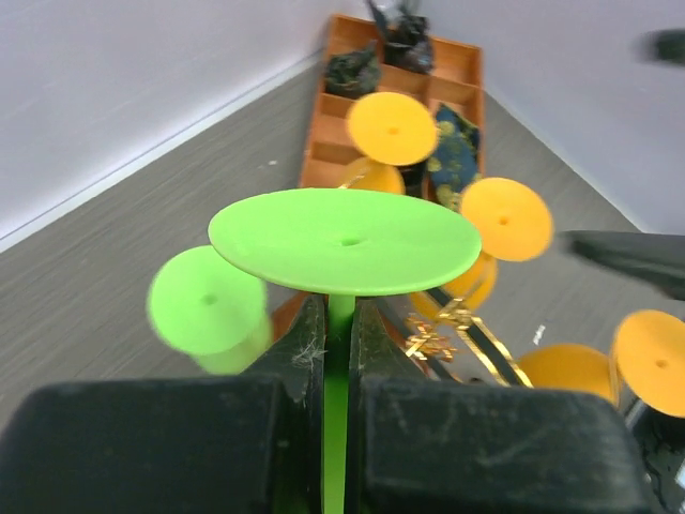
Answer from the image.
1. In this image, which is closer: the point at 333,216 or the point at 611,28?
point at 333,216
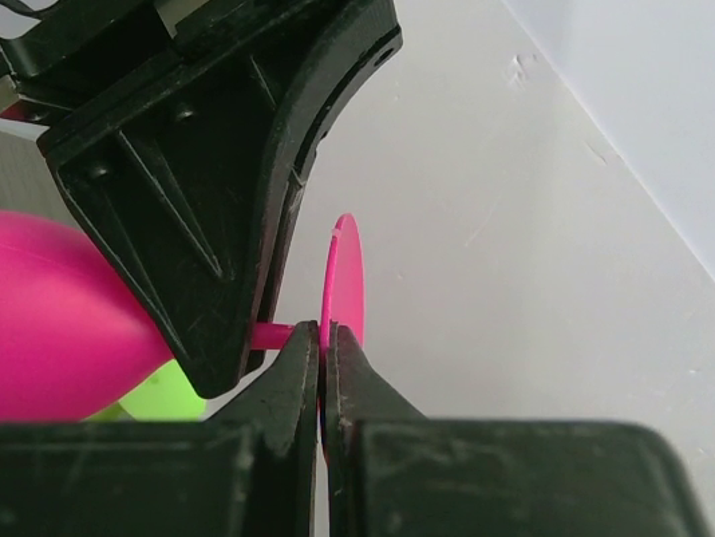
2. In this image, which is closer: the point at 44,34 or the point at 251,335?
point at 44,34
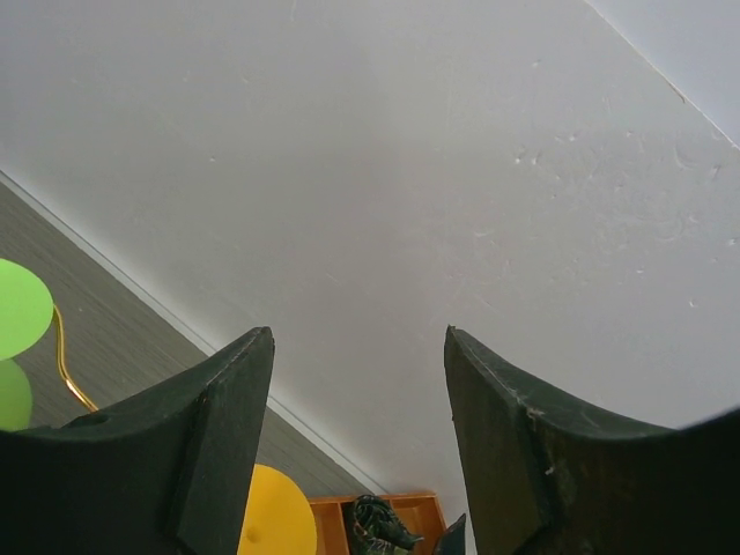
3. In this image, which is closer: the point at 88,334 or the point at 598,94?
point at 598,94
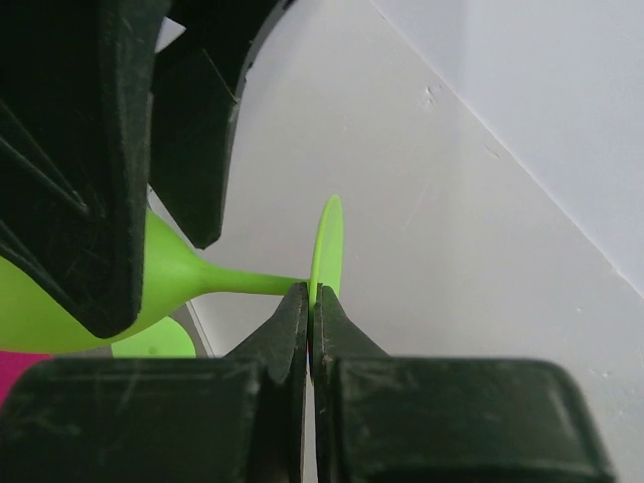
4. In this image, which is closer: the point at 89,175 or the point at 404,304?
point at 89,175
